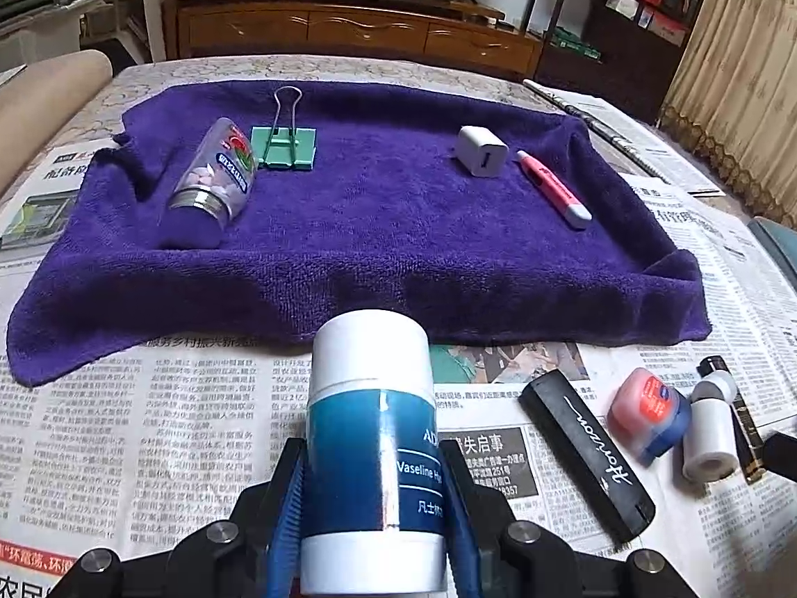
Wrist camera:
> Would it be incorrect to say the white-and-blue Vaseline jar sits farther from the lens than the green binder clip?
yes
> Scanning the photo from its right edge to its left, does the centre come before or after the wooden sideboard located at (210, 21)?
before
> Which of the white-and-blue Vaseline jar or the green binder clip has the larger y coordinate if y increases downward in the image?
the white-and-blue Vaseline jar
